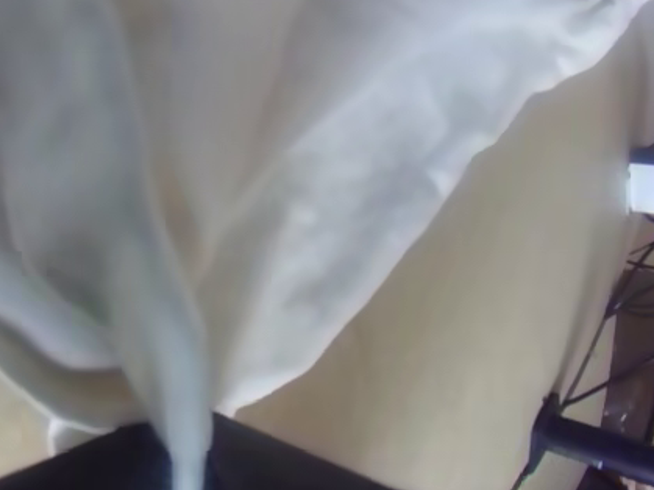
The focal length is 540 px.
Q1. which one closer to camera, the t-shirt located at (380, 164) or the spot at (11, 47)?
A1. The spot at (11, 47)

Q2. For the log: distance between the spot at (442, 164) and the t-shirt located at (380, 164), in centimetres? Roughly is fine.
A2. 4 cm

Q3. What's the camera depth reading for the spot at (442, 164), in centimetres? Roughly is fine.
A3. 20 cm

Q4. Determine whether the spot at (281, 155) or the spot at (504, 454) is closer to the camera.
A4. The spot at (281, 155)

